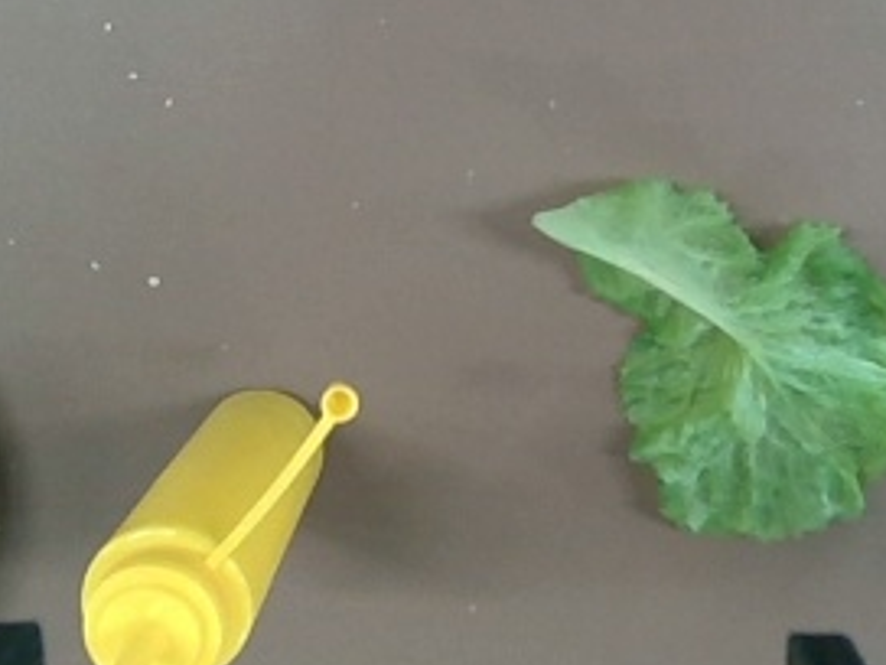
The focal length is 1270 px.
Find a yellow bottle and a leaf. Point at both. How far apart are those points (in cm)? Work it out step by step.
Yellow bottle: at (180, 585), depth: about 33.6 cm
Leaf: at (773, 392), depth: about 46.1 cm
Difference across the image: about 18.7 cm
Depth difference = 46.1 - 33.6 = 12.5 cm
Straight-line distance = sqrt(difference across the image^2 + depth difference^2) = sqrt(18.7^2 + 12.5^2) = 22.5 cm
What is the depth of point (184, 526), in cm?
35.2
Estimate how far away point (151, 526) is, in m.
0.35
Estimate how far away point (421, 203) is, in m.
0.47
